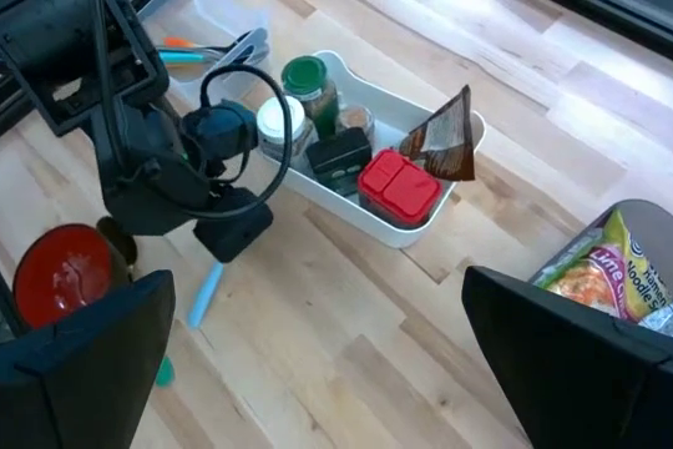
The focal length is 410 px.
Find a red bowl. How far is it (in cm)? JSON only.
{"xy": [69, 271], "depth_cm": 43.8}
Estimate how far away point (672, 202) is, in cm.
38.6
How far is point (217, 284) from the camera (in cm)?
44.3
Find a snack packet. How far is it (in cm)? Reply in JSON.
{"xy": [625, 281], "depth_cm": 29.9}
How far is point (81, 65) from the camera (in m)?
0.252
